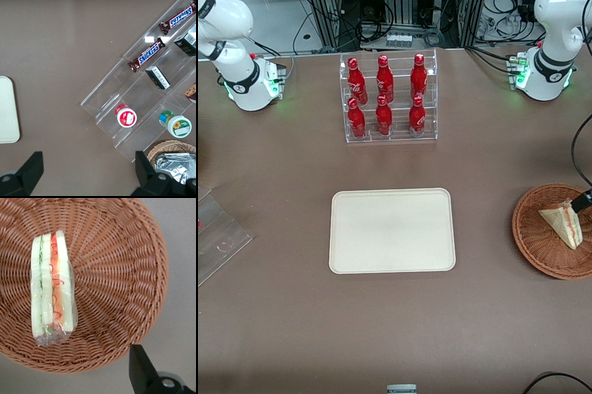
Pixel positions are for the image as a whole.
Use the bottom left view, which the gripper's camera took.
Prompt: How far forward is the sandwich at 54,288, measured from the fingertips along where the gripper points?
Response: 12.6 cm

Prompt: What side-to-side motion aligns the claw with the sandwich at 54,288?
Response: left 1.7 cm

Prompt: Along the gripper frame's vertical axis, how far is the sandwich at 54,288 from where the gripper points?
Response: up 1.2 cm

